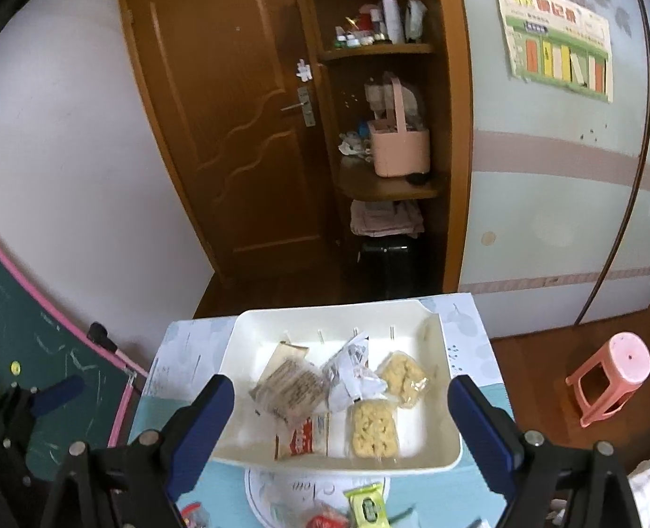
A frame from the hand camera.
Relative to the camera, point (519,144) is deeper than the green packet at (368,509) by 34.2 cm.
Measured from the camera, the brown-labelled pack at (288,390) is 36.9 cm away.
Relative to the camera, the round plate at (265,495) sits at a depth of 29.2 cm.
